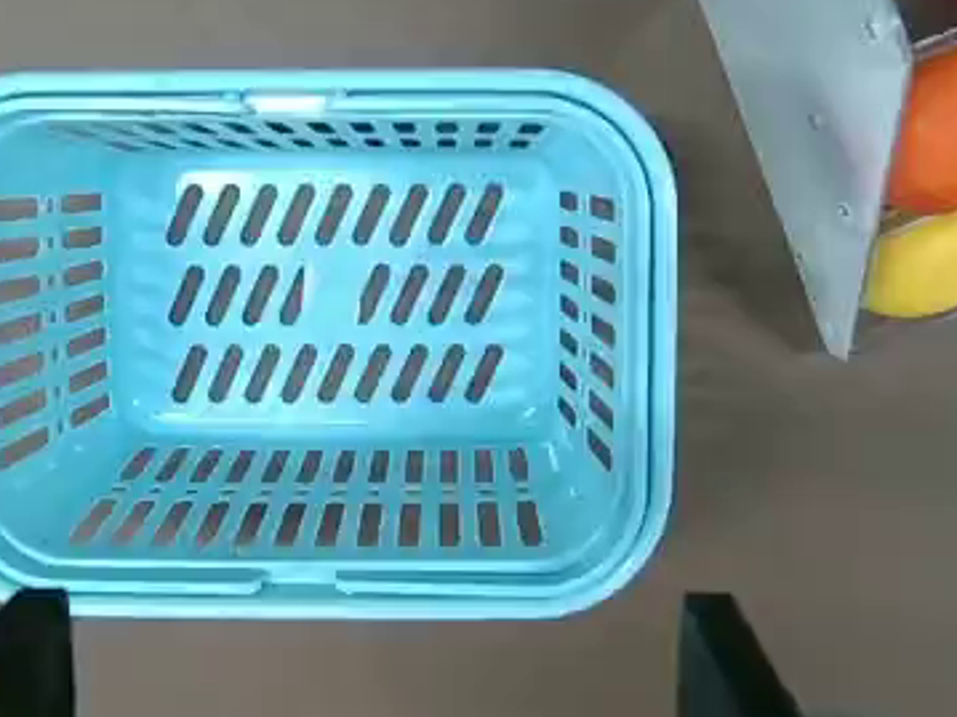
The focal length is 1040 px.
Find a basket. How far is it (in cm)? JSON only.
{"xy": [281, 345], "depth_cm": 61.2}
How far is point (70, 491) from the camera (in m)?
0.515
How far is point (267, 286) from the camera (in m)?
0.610
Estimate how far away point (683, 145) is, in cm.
60.1
